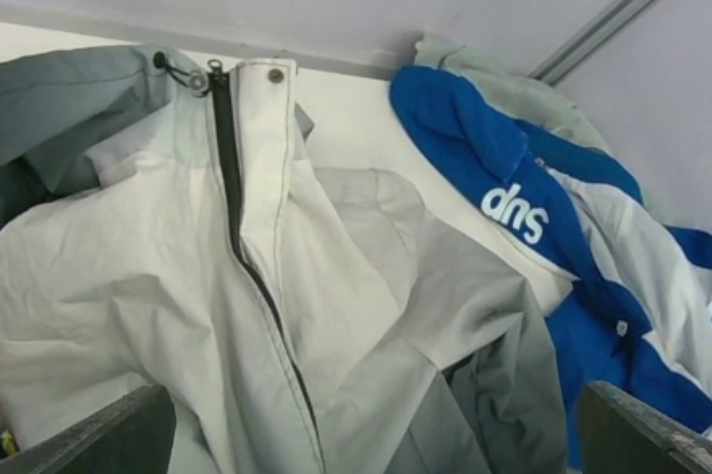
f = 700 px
the zipper at (227, 131) offset left or right of the gripper (mm; positive means right): -112
the fabric at (335, 334) offset left or right of the gripper (mm; use signs: + is right): -35
the zipper at (227, 131) observed depth (mm): 521
the fabric at (335, 334) depth along approach from the jaw tips (mm): 262
